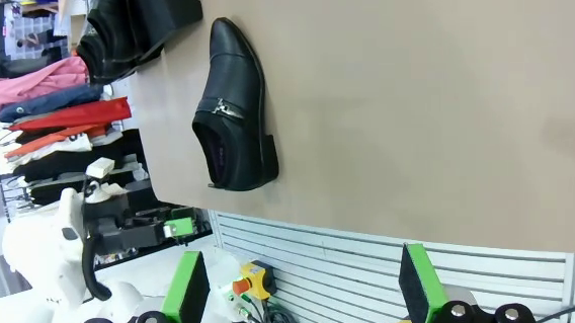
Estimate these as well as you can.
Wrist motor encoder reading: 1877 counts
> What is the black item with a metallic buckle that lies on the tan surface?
It is a black shoe.
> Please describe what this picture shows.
A robot's gripper camera views black footwear on a tan tabletop, with a white robotic arm and stacks of folded clothing to the left.
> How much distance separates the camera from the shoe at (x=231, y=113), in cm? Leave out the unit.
51.4
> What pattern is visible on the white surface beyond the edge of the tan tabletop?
Parallel lines or slats
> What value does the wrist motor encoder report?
1877 counts
